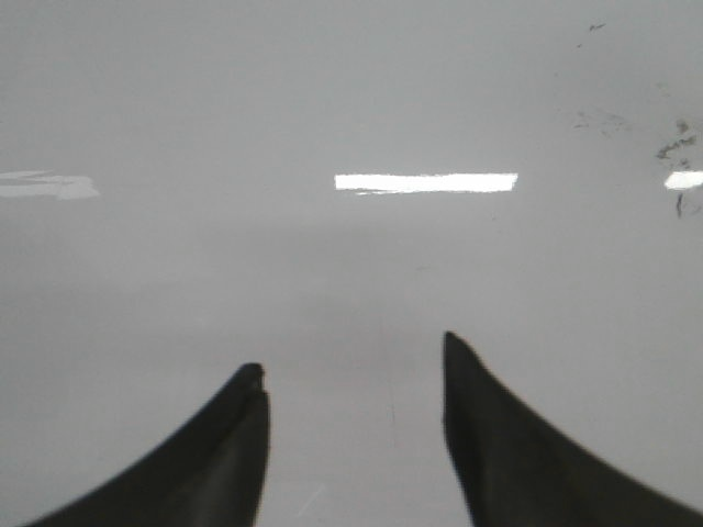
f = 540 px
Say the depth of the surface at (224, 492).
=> 2.7 in.
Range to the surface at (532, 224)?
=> 13.1 in.
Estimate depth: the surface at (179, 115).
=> 13.7 in.
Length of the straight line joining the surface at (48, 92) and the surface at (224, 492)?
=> 14.3 in.
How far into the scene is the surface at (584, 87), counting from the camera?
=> 13.1 in.
